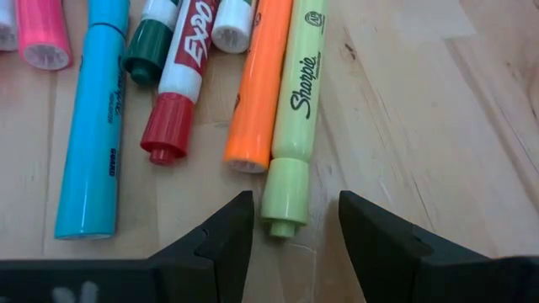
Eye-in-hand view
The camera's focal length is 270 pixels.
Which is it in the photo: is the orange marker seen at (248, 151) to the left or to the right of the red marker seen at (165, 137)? right
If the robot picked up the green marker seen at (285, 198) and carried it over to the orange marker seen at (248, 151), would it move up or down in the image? up
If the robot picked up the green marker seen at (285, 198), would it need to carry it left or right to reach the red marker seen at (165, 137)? left
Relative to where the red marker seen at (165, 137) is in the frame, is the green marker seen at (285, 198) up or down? down
